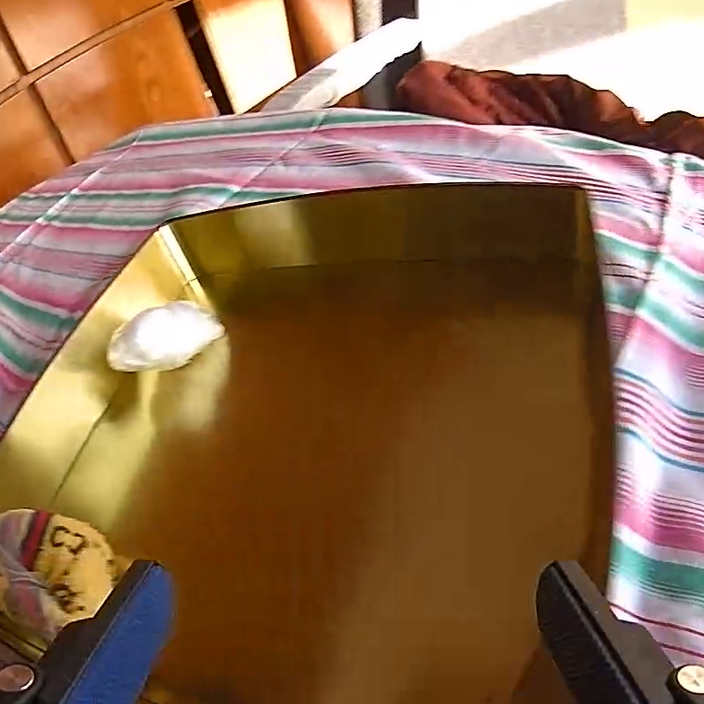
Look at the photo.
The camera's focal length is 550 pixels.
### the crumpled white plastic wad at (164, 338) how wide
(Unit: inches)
Approximately 1.5 in.

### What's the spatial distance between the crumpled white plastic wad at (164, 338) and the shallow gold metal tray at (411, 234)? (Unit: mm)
Approximately 153 mm.

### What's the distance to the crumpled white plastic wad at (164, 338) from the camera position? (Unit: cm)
Approximately 29.3 cm.

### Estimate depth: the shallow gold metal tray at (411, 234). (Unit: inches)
Approximately 12.2 in.

